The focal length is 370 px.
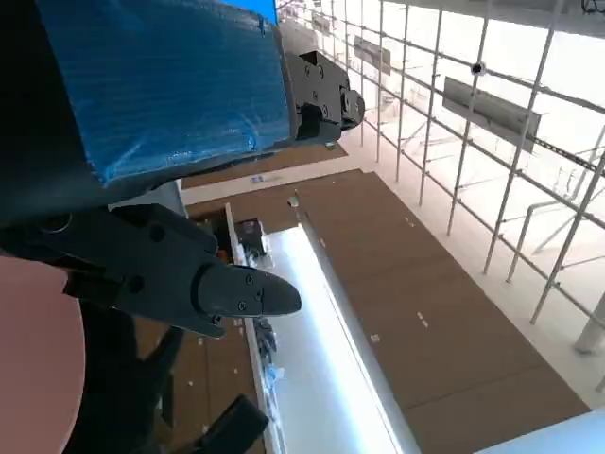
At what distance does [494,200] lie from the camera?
2.492m

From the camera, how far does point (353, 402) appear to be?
1751mm

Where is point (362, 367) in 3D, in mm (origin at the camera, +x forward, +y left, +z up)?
(1838, -305, -686)

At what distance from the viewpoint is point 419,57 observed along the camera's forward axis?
9.871 ft

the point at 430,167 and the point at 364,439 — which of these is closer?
the point at 364,439

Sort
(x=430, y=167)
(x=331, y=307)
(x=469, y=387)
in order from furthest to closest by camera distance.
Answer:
(x=430, y=167) → (x=331, y=307) → (x=469, y=387)

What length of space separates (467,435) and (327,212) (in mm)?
1637

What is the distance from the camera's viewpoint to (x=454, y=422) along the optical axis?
148.3cm

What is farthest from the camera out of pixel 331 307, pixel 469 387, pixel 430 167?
pixel 430 167

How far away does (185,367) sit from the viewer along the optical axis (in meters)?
1.873

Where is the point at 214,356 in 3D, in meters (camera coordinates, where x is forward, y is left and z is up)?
(1.919, 0.452, -0.657)

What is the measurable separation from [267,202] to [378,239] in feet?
3.218

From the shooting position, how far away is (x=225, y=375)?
1.820 meters

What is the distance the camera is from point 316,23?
419.4cm

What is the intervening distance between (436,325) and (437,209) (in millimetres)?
1191

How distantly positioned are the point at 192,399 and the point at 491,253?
1.968 meters

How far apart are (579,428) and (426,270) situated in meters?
1.314

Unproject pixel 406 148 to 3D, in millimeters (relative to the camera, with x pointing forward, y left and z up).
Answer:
(3268, -934, 718)

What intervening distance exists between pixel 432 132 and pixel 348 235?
3.982ft

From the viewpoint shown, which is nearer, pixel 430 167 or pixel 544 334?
pixel 544 334

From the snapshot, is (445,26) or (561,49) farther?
(445,26)

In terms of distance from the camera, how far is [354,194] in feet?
9.375

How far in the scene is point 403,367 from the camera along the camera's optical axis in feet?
5.564
